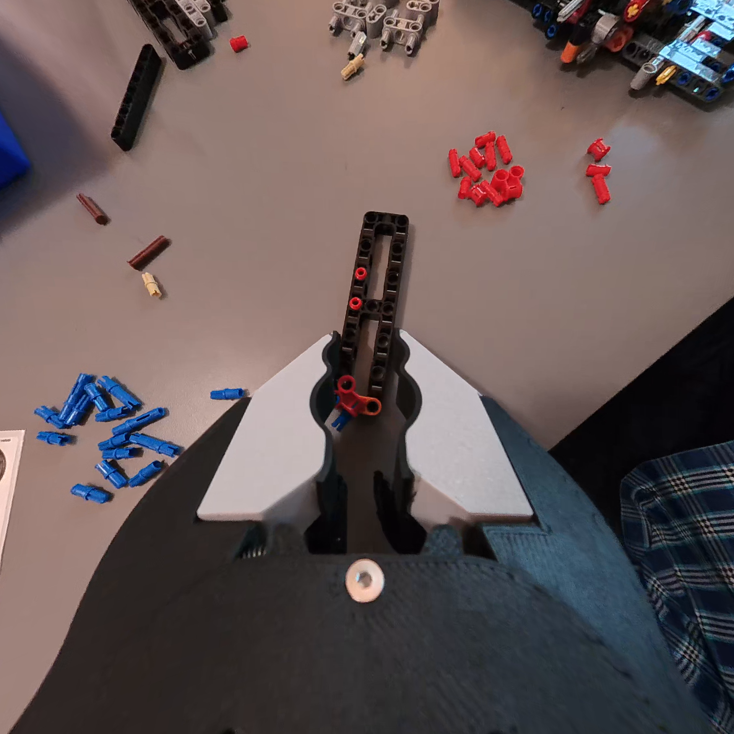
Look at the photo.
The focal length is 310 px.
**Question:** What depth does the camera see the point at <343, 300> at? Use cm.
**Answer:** 16.0 cm

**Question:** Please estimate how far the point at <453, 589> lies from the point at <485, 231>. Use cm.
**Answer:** 16.4 cm

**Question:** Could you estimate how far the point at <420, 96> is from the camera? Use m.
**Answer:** 0.182 m

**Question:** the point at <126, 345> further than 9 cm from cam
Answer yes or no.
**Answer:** Yes

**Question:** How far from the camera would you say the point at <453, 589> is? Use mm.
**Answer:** 48 mm

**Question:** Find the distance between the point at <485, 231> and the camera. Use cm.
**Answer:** 16.2 cm

